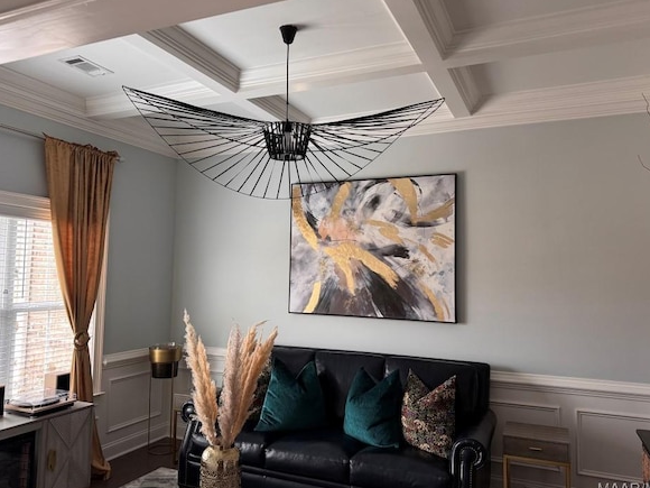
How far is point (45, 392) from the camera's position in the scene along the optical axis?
349 cm

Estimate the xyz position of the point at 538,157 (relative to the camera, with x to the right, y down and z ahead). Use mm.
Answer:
(1519, -614, 3791)

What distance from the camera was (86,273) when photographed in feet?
12.9

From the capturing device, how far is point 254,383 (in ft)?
7.17

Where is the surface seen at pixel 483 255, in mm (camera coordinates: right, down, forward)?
(1157, 81, 3897)

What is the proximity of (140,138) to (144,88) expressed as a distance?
98 centimetres

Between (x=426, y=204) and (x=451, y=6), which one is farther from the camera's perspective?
(x=426, y=204)

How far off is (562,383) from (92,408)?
317 cm

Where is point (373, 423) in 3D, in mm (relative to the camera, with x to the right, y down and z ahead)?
(311, 1144, 3418)

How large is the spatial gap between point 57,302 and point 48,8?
9.63 feet

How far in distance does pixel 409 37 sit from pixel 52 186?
8.70ft

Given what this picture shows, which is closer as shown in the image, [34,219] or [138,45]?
[138,45]

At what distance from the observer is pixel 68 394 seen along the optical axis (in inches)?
141

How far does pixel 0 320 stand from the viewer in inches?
140

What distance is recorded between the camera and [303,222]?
4.47 meters

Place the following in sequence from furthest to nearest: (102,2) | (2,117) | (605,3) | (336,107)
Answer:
(336,107) > (2,117) > (605,3) > (102,2)

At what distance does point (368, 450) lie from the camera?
328 centimetres

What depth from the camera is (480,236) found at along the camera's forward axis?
3914 millimetres

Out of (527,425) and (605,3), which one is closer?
(605,3)

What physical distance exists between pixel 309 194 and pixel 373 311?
111cm

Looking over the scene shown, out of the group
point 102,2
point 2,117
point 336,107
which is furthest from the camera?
point 336,107

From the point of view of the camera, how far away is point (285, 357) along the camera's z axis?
4164 mm

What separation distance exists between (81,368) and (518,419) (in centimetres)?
314
